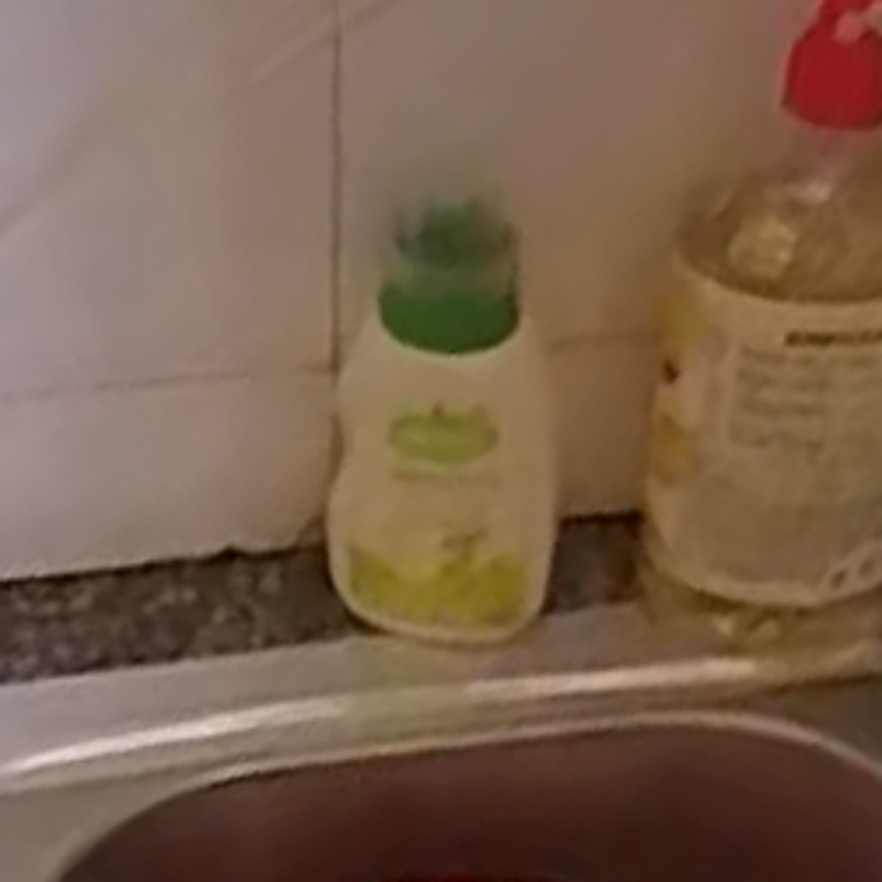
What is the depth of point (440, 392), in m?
0.77
